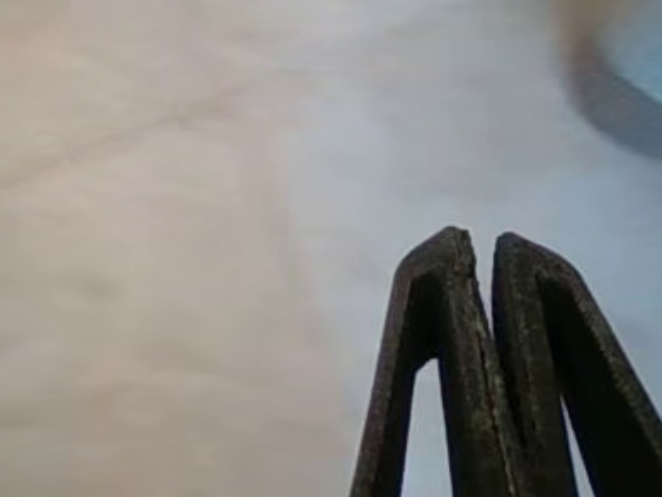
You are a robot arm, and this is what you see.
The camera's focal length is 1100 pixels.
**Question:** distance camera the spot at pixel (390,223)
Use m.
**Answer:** ~0.687 m

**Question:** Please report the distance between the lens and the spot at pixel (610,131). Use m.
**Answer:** ~0.681 m

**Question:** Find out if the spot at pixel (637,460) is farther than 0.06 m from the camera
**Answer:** yes

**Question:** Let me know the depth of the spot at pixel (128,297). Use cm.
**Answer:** ~68.1 cm

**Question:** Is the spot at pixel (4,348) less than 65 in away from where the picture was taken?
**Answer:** yes

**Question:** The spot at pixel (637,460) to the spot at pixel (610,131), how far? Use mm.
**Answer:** ~607 mm

